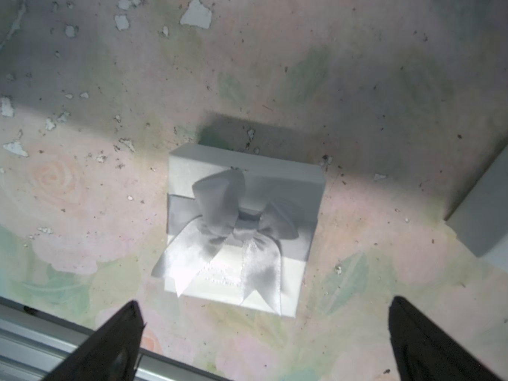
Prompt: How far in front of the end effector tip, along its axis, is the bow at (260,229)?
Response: 1.1 inches

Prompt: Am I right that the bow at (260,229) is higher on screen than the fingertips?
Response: yes

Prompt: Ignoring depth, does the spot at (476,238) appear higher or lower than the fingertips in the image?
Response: higher

